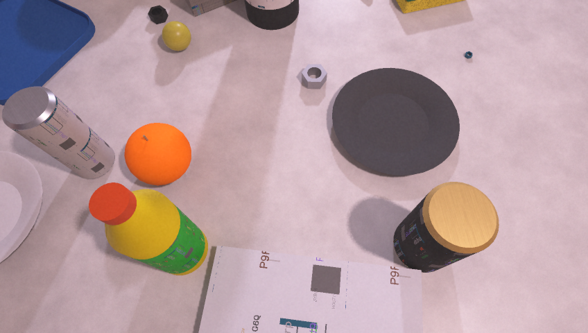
If you measured straight from point (376, 293) to the bottle located at (149, 228) with a ruler, what would you get? Tell me briefly. -> My estimate is 24.3 centimetres.
If you measured straight from the plate located at (396, 121) to the ball located at (176, 35) with a ruler, what would you get? Tell me briefly. -> My estimate is 34.4 centimetres.
If you measured straight from the nut located at (158, 14) to point (5, 40) with a ruler, what would you get? Tell me briefly. -> My estimate is 25.1 centimetres.
If you measured straight from point (492, 251) to point (173, 0) with a ruler, what would you get? Tell me briefly. -> My estimate is 61.6 centimetres.
If you measured straight from point (185, 71) to point (196, 154) with a ruler, what would you get? Tell me briefly. -> My estimate is 14.7 centimetres.
What's the distance to the ball located at (176, 35) from the camera position? Tell me briefly. -> Looks like 52.1 centimetres.
Which one is more in the foreground, the plate located at (396, 121) or the bottle located at (149, 228)? Tell me briefly. -> The bottle is in front.
